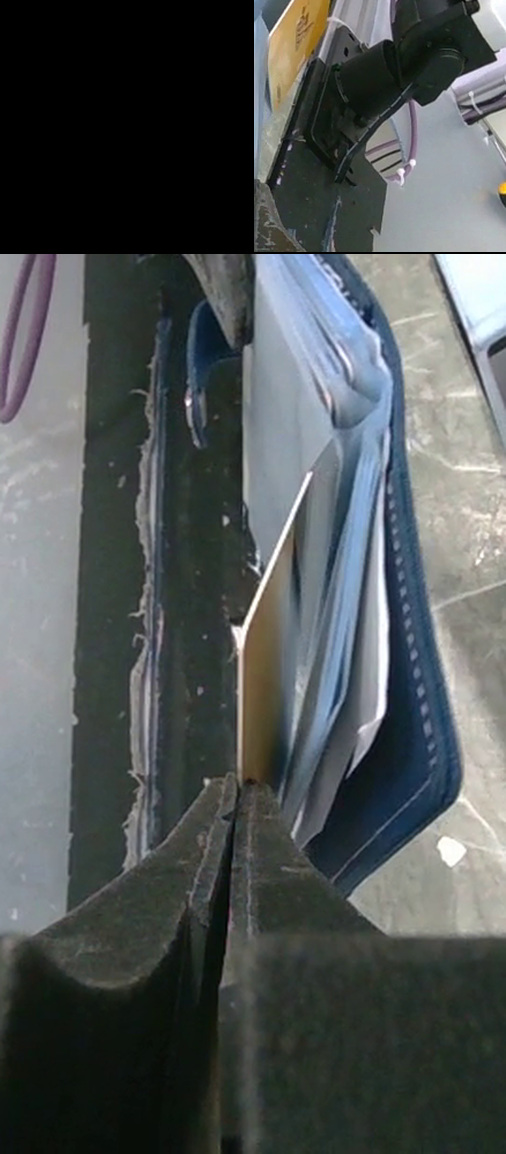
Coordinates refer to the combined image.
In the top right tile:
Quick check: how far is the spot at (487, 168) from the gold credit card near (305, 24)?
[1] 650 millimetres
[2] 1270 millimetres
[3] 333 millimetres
[1]
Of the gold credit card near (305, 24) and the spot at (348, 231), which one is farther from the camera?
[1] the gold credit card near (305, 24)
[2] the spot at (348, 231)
[2]
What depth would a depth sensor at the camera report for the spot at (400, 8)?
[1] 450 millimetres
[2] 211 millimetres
[1]
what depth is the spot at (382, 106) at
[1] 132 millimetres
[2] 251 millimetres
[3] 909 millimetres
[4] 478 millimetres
[4]
